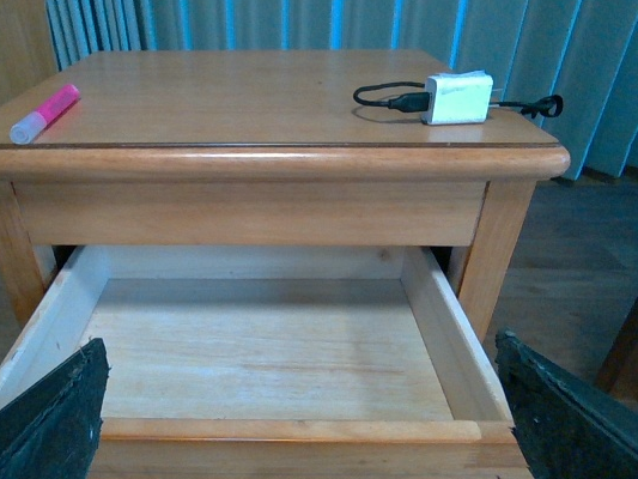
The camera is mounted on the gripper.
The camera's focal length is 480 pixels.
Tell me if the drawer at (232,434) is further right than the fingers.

nope

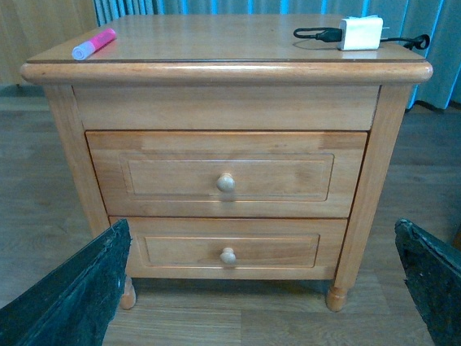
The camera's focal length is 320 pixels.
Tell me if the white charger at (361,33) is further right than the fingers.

yep

